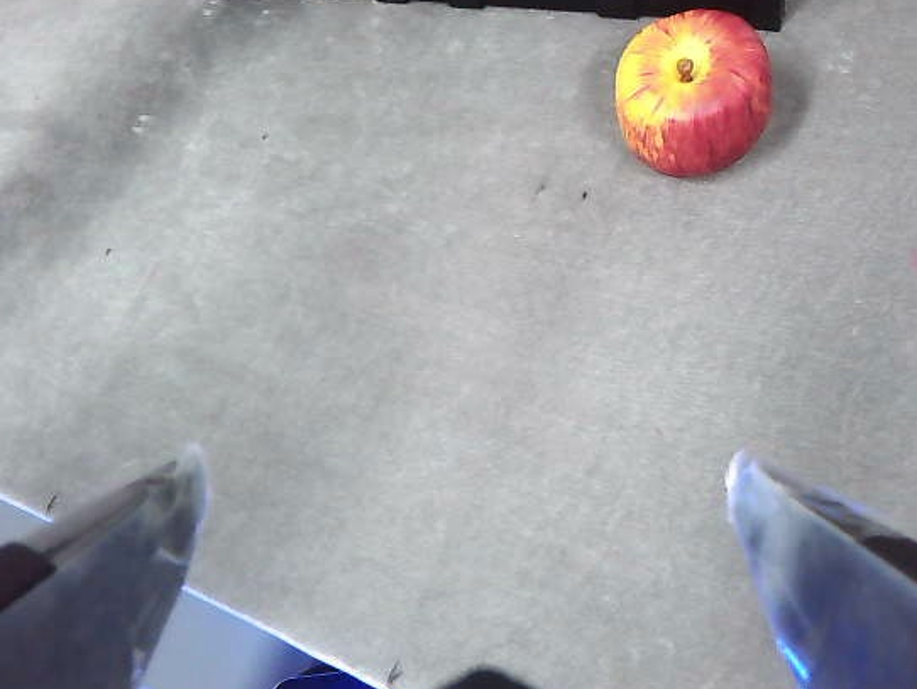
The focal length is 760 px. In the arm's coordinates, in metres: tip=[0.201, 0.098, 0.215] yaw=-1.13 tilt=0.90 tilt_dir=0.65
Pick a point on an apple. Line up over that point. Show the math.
Apple: at (694, 75)
Going straight down, the gripper lands at: (595, 634)
Gap right in the picture ≈ 0.065 m
Gap up in the picture ≈ 0.220 m
Picture right, in the arm's axes = (cos(yaw), sin(yaw)) = (cos(-1.13), sin(-1.13)) = (0.427, -0.904)
Picture up, in the arm's axes = (-sin(yaw), cos(yaw)) = (0.904, 0.427)
Move = gap right × picture right + gap up × picture up = 0.065 × (0.427, -0.904) + 0.220 × (0.904, 0.427) = (0.227, 0.035) m
Target = tip + move = (0.201, 0.098) + (0.227, 0.035) = (0.428, 0.133) m
Distance to move = √(0.227² + 0.035²) = 0.230 m
Already lined up (within 0.02 m)? 0.230 ≥ 0.02, so no
